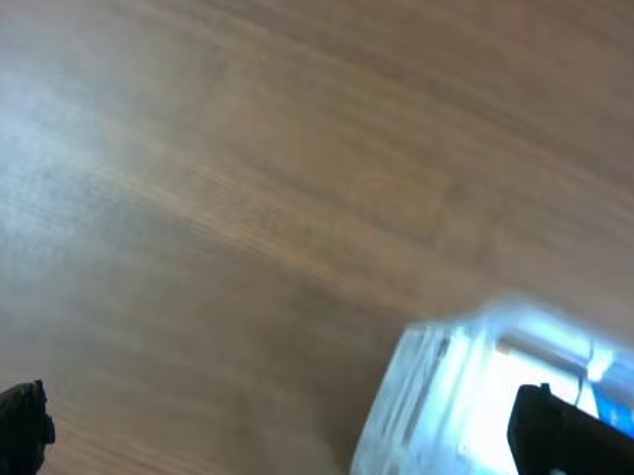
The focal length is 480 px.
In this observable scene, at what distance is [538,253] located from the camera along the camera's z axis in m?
0.333

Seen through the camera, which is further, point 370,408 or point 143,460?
point 370,408

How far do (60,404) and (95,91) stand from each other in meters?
0.176

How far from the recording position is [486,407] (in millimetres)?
255

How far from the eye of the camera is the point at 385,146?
12.38 inches

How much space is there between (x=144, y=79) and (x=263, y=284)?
5.54 inches

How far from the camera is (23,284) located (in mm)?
249

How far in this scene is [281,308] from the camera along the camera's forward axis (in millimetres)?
283

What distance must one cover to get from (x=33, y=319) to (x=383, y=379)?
202 millimetres

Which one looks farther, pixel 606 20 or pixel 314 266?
pixel 606 20

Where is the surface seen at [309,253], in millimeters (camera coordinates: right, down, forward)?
(-5, 9, 292)

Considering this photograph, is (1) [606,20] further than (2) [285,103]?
Yes

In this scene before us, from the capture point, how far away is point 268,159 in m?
0.293

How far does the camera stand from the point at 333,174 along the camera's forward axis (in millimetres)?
303

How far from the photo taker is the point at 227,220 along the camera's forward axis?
0.282 meters

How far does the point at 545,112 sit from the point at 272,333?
0.246m

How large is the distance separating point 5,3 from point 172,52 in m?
0.098

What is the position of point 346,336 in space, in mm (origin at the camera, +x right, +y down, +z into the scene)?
(17, 59, 291)

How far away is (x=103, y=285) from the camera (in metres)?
0.259

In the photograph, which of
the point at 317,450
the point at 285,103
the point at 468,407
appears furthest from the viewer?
the point at 285,103

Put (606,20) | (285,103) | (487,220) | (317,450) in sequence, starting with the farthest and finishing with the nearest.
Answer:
(606,20) → (487,220) → (285,103) → (317,450)

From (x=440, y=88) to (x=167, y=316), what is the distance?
0.231m

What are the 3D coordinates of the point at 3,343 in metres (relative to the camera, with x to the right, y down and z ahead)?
(-0.166, 0.056, 0.242)
